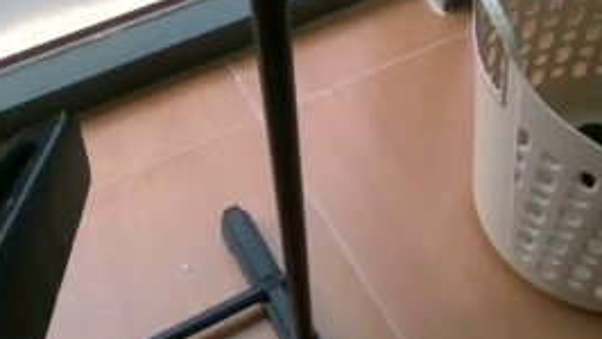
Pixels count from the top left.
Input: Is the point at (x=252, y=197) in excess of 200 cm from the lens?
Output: no
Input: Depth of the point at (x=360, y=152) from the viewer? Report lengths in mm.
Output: approximately 1027 mm
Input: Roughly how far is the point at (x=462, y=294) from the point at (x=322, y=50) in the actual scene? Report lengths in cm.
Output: approximately 44.3 cm
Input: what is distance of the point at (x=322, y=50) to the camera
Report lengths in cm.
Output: approximately 113.5 cm
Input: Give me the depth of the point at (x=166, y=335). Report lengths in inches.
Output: approximately 34.3 in
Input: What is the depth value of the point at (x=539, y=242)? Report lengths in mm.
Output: approximately 796 mm
